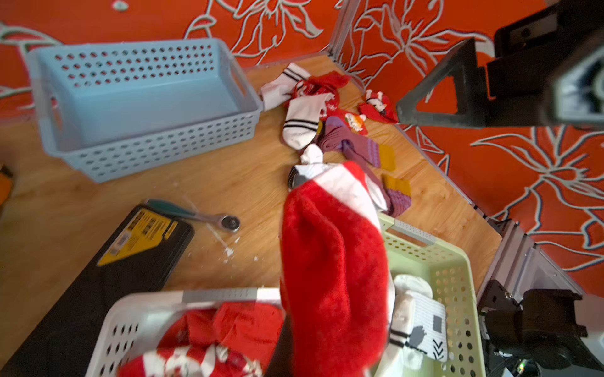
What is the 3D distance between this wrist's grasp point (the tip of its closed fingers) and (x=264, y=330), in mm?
204

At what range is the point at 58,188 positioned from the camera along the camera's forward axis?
314mm

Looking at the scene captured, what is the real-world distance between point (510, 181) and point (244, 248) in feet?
2.165

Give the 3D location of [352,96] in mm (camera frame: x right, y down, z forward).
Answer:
(141, -241, 632)

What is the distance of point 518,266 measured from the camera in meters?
0.494

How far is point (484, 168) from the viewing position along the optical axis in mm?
570

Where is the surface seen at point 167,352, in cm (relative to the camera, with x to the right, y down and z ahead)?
(-15.1, 17.4, 23.1)

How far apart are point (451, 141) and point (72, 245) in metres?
0.825

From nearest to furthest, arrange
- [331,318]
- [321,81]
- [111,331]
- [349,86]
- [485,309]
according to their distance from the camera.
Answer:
[331,318] → [111,331] → [485,309] → [321,81] → [349,86]

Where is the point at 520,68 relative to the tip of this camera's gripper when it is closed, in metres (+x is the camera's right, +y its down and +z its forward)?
(0.155, -0.127, 0.057)

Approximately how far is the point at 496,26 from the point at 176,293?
727 millimetres

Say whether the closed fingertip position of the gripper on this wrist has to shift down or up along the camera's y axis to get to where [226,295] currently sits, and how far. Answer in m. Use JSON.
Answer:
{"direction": "down", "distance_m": 0.069}

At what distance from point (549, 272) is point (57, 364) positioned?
2.949ft

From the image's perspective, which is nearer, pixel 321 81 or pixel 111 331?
pixel 111 331

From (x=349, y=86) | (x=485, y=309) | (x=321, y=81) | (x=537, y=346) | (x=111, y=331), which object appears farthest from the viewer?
(x=349, y=86)

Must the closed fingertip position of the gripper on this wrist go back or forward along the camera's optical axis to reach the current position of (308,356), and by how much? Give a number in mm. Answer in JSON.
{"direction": "back", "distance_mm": 35}

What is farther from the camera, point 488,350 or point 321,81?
point 321,81

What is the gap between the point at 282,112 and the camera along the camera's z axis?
0.517m

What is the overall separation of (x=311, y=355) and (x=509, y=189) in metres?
0.718

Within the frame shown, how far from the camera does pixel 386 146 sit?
55.6 cm

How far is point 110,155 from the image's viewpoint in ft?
0.981

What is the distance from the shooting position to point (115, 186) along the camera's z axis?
33.8cm

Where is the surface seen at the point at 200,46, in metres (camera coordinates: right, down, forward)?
(-0.219, -0.266, 0.440)

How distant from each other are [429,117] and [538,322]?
37.0 cm

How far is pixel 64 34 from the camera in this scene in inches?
12.91

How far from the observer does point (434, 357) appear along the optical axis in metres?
0.317
